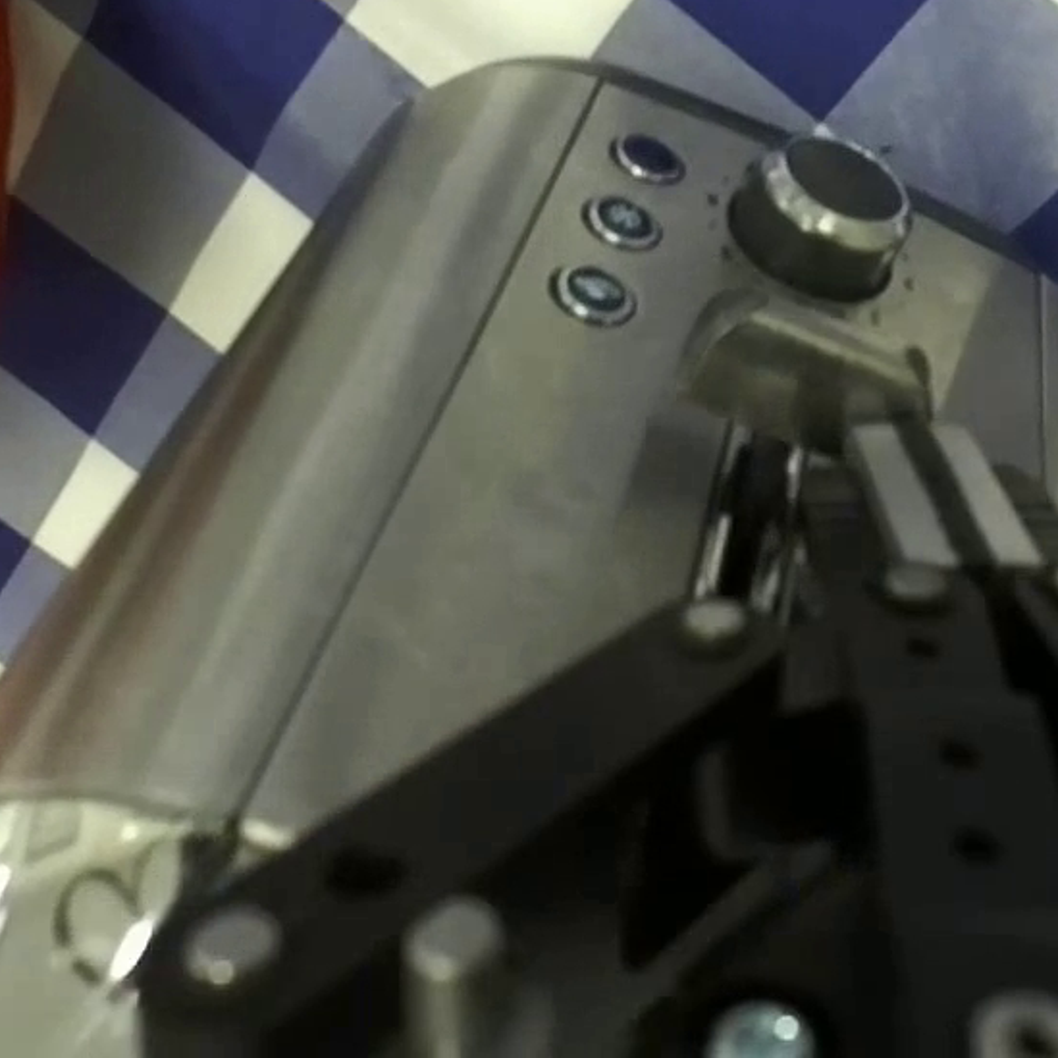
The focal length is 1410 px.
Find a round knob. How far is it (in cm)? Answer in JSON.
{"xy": [821, 214], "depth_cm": 20.6}
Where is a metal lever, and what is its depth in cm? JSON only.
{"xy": [804, 370], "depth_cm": 17.4}
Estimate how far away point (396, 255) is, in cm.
19.8
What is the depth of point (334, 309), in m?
0.19
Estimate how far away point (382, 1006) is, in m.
0.08
